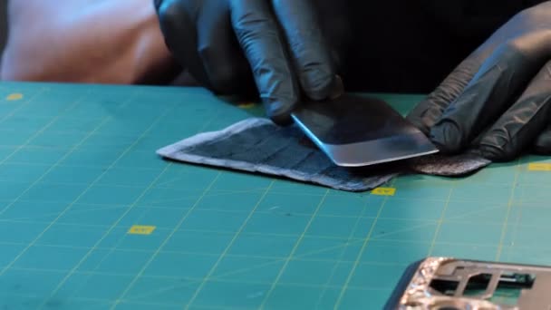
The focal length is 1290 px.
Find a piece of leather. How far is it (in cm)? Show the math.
Pixel: (301, 156)
Opposite edges: (157, 150), (488, 164)
Size in pixels = sqrt((488 - 157)^2 + (164 - 150)^2) = 331 px
True size: about 14.7 cm
Distance = focal length * true size / size in pixels = 1290 * 14.7 / 331 = 57.3 cm
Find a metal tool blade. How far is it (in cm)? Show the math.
Pixel: (361, 131)
Opposite edges: (292, 115), (437, 150)
Size in pixels = sqrt((437 - 292)^2 + (150 - 115)^2) = 149 px
True size: about 6.4 cm
Distance = focal length * true size / size in pixels = 1290 * 6.4 / 149 = 55.4 cm
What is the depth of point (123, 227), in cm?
52.2
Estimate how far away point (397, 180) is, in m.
0.544
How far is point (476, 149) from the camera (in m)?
0.561
